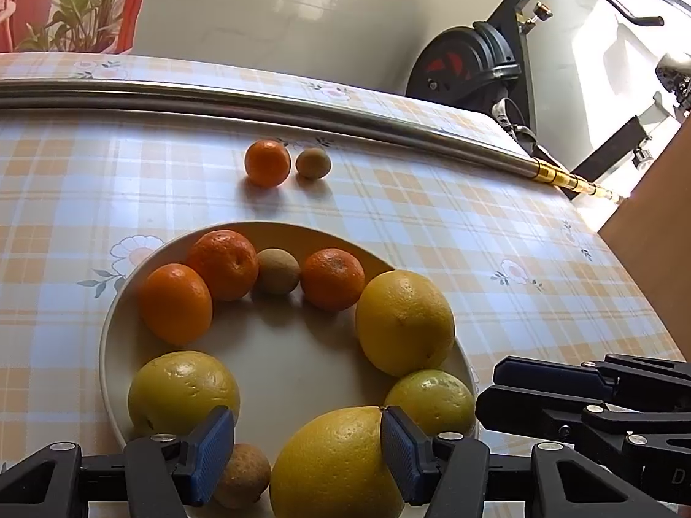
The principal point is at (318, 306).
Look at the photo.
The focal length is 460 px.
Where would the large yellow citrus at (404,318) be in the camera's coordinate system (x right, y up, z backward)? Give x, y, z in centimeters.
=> [5.0, -0.5, -22.9]
